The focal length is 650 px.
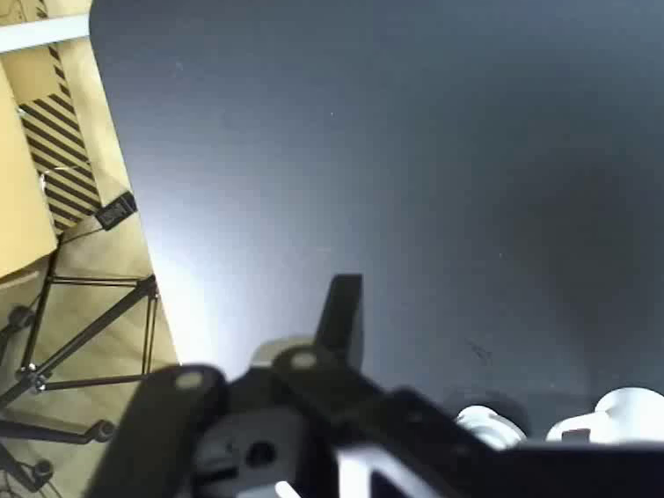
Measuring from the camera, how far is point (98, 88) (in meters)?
1.547

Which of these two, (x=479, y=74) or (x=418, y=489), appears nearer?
(x=418, y=489)

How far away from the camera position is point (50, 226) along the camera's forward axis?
59.64 inches

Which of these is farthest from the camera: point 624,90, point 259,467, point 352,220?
point 352,220

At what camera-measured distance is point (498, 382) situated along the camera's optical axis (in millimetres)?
567

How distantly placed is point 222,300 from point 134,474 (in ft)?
1.855

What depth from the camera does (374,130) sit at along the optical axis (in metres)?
0.506

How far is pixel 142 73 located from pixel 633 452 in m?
0.552

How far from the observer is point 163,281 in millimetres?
673

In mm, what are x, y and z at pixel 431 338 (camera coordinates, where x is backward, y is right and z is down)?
(-574, 89, 80)

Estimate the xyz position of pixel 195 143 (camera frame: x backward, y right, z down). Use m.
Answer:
(-0.581, -0.117, -0.092)

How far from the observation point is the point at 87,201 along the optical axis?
1655 millimetres

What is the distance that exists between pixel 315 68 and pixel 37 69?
47.38 inches

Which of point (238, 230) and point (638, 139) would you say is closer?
point (638, 139)

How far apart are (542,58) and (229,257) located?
337 millimetres

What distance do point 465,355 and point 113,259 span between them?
1391 millimetres

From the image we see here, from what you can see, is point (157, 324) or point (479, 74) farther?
point (157, 324)

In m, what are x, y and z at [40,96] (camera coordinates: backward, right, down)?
(-1.514, -0.637, -0.339)

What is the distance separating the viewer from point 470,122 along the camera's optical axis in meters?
0.472

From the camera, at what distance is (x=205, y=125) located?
568mm

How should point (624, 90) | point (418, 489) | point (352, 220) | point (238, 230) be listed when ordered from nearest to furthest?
point (418, 489) → point (624, 90) → point (352, 220) → point (238, 230)

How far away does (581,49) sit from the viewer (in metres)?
0.419

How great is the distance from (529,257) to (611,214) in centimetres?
7.4
